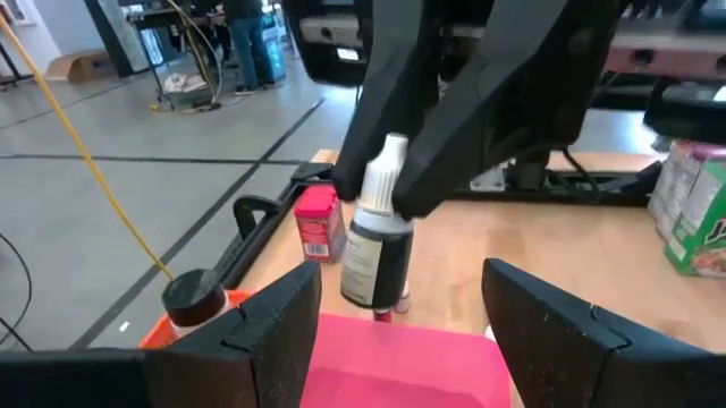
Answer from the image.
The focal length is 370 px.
Q: Point (549, 343) is how far from the camera?
A: around 7.3 centimetres
Q: Point (150, 236) is how far from the camera?
A: around 201.0 centimetres
Q: Point (506, 254) is how far from the camera?
A: around 45.6 centimetres
Q: Point (208, 30) is how far from the camera?
A: around 421.2 centimetres
Q: Point (659, 245) is how far from the camera?
A: around 44.5 centimetres
Q: Point (10, 275) is how far from the camera?
A: around 180.7 centimetres
Q: Camera-to-point (546, 356) range?
A: around 7.5 centimetres
